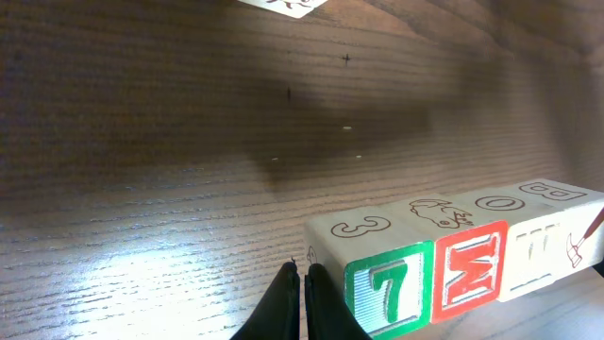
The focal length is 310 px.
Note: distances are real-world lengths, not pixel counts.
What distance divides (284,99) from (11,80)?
9.7 centimetres

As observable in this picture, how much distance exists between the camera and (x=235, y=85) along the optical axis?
0.436 feet

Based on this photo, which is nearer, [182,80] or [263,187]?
[182,80]

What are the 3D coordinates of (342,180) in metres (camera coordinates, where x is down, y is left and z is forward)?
(0.006, -0.021, 0.169)

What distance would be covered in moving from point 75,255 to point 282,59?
11.6 centimetres

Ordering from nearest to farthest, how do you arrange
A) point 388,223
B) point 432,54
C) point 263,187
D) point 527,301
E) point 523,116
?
point 388,223, point 263,187, point 432,54, point 523,116, point 527,301

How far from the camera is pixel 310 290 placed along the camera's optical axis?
0.250 feet

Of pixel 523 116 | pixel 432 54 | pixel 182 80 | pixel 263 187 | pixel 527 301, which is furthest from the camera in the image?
pixel 527 301

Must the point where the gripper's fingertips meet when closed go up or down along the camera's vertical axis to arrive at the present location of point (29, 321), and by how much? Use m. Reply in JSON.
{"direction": "down", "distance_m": 0.020}

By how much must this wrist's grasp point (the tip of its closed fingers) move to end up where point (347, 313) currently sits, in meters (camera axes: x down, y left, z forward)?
(-0.004, -0.010, -0.032)

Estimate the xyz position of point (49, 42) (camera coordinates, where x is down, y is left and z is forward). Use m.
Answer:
(-0.042, 0.084, 0.100)

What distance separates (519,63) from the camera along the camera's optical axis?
24.2 cm

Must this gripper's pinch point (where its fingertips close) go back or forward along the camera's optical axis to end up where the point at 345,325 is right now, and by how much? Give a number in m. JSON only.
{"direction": "back", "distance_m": 0.037}

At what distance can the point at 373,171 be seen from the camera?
7.06 inches

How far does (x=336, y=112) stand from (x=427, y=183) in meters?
0.09

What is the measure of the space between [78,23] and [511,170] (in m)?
0.30

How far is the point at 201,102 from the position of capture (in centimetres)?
12.7

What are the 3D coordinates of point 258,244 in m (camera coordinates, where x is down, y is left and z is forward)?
(0.036, 0.022, 0.149)

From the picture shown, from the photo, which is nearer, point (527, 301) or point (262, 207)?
point (262, 207)

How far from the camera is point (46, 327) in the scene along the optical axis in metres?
0.11

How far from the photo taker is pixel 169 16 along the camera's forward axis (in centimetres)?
11.6

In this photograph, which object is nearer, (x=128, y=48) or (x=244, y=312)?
(x=128, y=48)

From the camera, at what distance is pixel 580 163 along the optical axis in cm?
32.8

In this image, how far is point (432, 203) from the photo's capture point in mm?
115

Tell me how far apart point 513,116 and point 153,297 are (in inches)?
11.06

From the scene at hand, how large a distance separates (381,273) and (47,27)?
0.13 m

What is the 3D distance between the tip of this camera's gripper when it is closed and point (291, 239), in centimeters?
6.3
